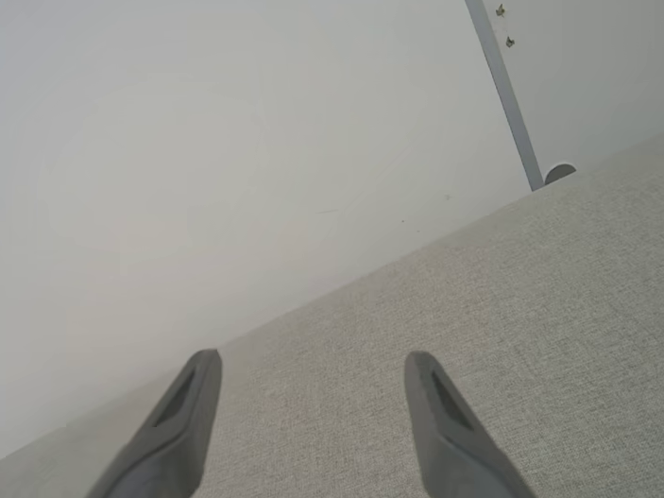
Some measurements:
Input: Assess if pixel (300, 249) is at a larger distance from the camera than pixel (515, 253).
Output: yes
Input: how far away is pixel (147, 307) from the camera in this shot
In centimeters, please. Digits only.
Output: 67.4
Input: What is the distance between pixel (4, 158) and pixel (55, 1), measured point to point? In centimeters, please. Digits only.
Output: 20.4
